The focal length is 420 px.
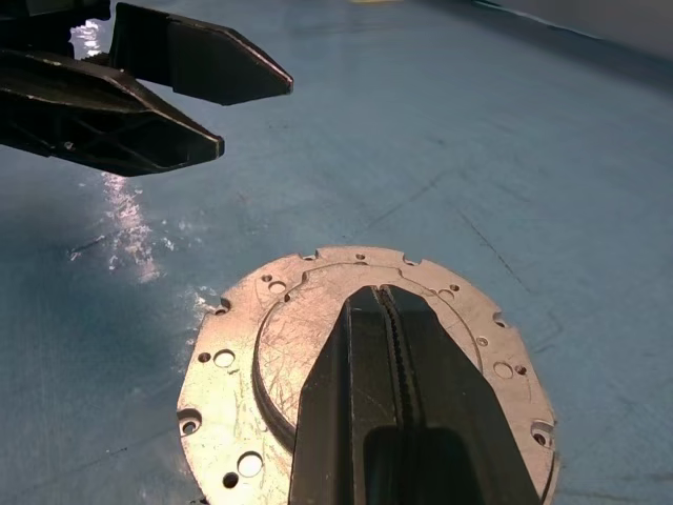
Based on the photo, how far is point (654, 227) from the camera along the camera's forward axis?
0.739 ft

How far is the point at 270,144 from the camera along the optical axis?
280 millimetres

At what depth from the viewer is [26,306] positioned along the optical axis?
166mm

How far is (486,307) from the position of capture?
4.83 inches

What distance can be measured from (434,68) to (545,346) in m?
0.33

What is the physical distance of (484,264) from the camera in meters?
0.20

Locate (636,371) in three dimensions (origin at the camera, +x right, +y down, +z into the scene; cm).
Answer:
(11.6, 4.4, 15.7)

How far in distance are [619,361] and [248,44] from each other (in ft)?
0.61

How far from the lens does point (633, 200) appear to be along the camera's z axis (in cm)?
24.5

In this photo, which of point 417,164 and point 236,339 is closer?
point 236,339

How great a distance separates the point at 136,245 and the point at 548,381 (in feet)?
0.60

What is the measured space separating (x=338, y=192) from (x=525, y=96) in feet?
0.76

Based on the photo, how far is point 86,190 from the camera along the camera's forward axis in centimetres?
22.8

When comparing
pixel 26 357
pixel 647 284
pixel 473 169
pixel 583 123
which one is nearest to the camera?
pixel 26 357

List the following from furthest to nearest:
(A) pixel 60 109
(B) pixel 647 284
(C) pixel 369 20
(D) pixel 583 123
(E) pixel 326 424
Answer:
(C) pixel 369 20 > (D) pixel 583 123 > (B) pixel 647 284 > (A) pixel 60 109 > (E) pixel 326 424

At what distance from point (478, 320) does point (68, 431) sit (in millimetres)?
130

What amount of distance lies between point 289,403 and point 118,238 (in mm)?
146

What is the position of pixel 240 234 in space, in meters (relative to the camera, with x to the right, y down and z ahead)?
(-0.045, -0.010, 0.207)

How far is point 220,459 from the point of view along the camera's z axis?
0.09 meters

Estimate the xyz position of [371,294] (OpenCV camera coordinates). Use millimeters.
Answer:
(9, 9, 96)

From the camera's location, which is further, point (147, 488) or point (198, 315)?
point (198, 315)

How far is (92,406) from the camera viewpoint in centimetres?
13.6

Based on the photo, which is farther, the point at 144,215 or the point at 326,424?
the point at 144,215
